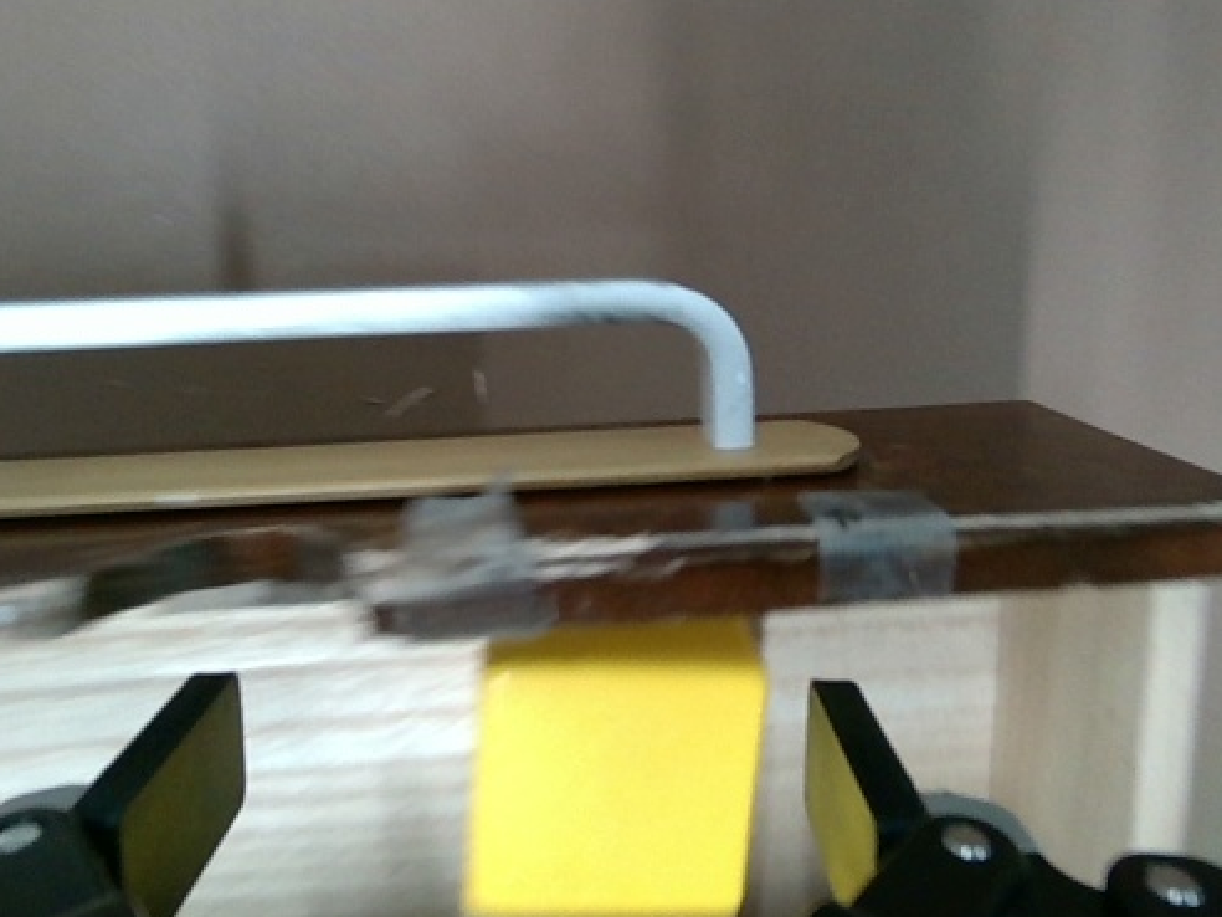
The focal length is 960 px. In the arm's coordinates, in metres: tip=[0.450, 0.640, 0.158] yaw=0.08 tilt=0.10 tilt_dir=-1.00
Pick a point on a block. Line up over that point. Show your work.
Block: pixel (617, 769)
Going straight down, the gripper lands at: (534, 702)
Offset right in the image ≈ 0.014 m
Offset up in the image ≈ -0.013 m
Image right, in the arm's axes = (cos(yaw), sin(yaw)) = (cos(0.08), sin(0.08)) = (0.997, 0.080)
Image up, in the arm's axes = (-sin(yaw), cos(yaw)) = (-0.080, 0.997)
Move = offset right × image right + offset up × image up = 0.014 × (0.997, 0.080) + (-0.013) × (-0.080, 0.997) = (0.015, -0.012) m
Goal = tip + move = (0.450, 0.640) + (0.015, -0.012) = (0.465, 0.628) m
Distance to move = √(0.015² + (-0.012)²) = 0.019 m
Lined up already (within 0.02 m)? 0.019 < 0.02, so yes
